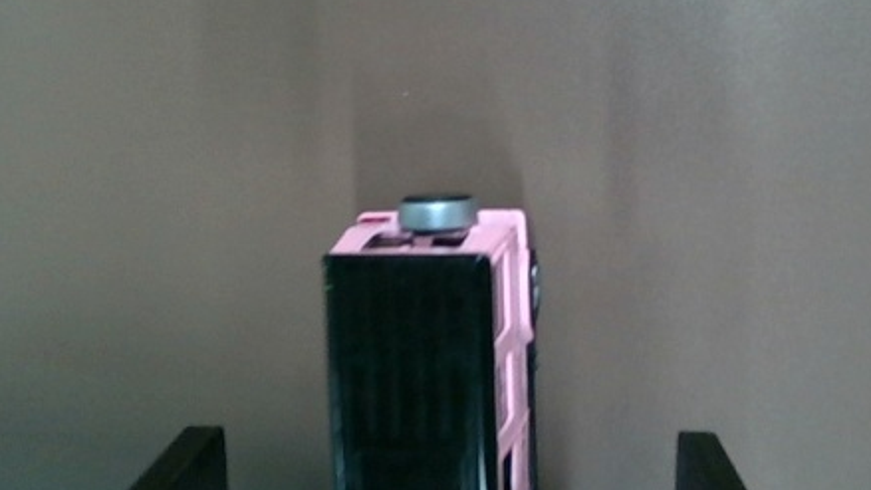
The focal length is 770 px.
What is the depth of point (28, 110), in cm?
24.5
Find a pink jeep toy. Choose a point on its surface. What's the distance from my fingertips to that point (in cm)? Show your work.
Where the fingertips would meet: pixel (458, 447), depth ≈ 16.4 cm
Pink jeep toy: pixel (431, 282), depth ≈ 16.7 cm
Ahead = object depth - fingertip depth = 16.7 - 16.4 = 0.3 cm
Right of the fingertips ≈ -0.6 cm
Down from the fingertips ≈ -3.5 cm
Total distance = sqrt(ahead^2 + right^2 + down^2) = sqrt(0.3^2 + (-0.6)^2 + (-3.5)^2) = 3.6 cm
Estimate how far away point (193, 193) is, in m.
0.24
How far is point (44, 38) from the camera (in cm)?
24.2
